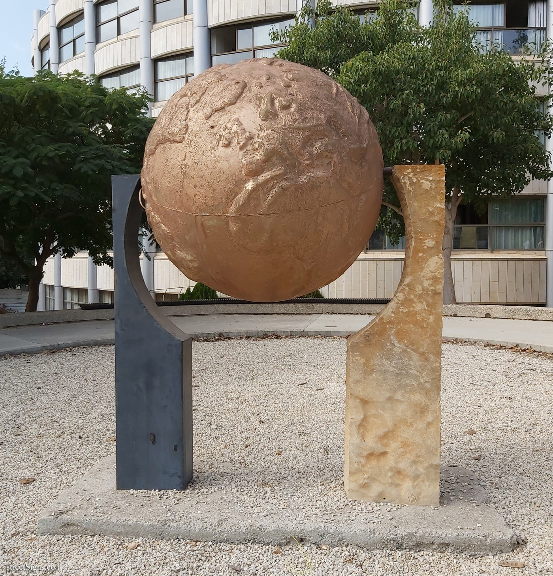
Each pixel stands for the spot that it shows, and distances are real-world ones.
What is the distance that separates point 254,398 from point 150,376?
307 centimetres

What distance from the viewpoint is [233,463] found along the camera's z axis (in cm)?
466

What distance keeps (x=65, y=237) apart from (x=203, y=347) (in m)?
5.77

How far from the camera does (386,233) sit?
51.8ft

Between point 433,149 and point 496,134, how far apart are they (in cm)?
138

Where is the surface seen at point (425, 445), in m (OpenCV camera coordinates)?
(1.01, 1.07, 3.73)

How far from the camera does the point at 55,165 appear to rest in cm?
1080

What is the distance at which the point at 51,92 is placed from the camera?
35.0 feet

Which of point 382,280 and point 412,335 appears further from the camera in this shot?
point 382,280

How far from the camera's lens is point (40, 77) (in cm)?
1244

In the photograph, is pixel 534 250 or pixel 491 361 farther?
pixel 534 250

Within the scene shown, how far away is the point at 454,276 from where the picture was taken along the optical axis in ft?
59.4

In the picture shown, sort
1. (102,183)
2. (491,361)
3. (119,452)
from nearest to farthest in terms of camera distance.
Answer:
(119,452)
(491,361)
(102,183)

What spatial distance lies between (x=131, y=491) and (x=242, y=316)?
10416mm

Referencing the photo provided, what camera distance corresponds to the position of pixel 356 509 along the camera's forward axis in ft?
12.1

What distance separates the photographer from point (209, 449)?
5.08 meters

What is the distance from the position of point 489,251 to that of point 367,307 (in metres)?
6.52

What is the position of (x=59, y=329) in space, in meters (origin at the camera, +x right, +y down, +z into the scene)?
(-4.88, 0.92, 12.30)

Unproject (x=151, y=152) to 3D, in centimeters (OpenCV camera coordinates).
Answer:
(-81, -88, 357)

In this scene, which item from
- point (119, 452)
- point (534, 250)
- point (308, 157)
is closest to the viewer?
point (308, 157)

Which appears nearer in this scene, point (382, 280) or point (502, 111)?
point (502, 111)

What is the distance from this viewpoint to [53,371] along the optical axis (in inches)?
336

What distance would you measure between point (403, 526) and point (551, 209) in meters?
17.2
